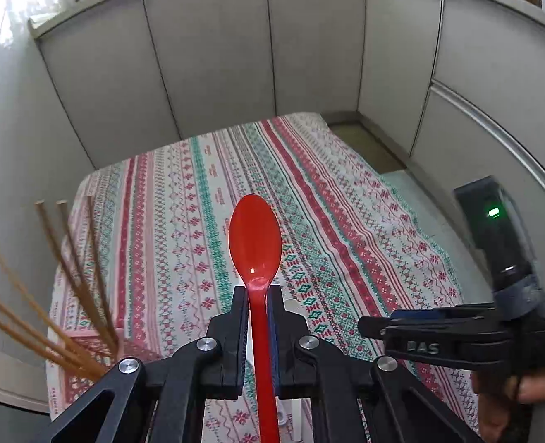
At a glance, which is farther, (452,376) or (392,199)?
(392,199)

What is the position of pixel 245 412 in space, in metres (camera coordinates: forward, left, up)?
(0.214, 0.026, -0.202)

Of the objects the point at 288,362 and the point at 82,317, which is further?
the point at 82,317

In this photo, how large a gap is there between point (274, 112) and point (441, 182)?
0.707 metres

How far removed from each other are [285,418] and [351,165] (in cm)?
41.9

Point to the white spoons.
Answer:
[297,420]

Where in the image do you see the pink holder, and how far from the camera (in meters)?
(79,338), 0.166 meters

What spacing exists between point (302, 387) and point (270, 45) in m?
0.988

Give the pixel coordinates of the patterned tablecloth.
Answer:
(182,214)

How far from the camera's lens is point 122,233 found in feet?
1.240

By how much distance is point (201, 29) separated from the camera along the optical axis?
65.0 centimetres

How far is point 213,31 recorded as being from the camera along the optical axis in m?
0.670

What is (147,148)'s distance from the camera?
925 millimetres

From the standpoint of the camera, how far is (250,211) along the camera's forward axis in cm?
14.9

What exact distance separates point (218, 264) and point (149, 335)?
0.135 meters

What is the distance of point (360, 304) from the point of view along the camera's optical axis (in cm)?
28.9

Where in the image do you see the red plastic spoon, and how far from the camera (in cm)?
[255, 239], 14.2 cm

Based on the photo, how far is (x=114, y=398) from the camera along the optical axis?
0.150 feet

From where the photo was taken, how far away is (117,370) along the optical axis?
58mm

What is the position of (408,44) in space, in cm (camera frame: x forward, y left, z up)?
(62.1, -47.5, 60.7)

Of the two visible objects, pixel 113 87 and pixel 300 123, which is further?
pixel 113 87
